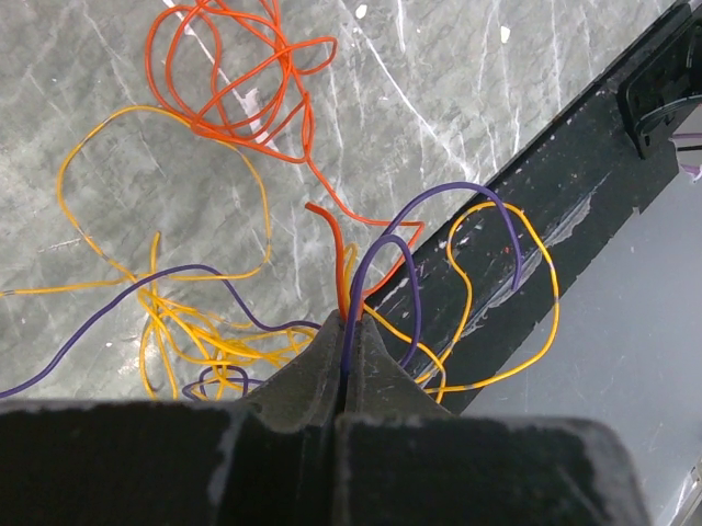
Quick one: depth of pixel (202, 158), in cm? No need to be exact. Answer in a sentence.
Pixel (202, 158) sits about 23 centimetres away.

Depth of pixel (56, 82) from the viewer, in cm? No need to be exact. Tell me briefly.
Somewhere near 20 centimetres.

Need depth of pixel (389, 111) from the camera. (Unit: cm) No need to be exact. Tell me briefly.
About 28 centimetres from the camera.

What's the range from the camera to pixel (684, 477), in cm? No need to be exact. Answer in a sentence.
I'd say 56 centimetres.

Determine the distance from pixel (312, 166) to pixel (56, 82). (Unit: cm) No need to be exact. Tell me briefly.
About 12 centimetres.

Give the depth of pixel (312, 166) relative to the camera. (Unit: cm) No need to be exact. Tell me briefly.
26 centimetres or so.

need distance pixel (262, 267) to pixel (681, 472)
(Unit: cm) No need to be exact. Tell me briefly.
60 centimetres

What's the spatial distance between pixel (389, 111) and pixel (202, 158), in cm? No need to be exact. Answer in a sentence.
I get 11 centimetres.

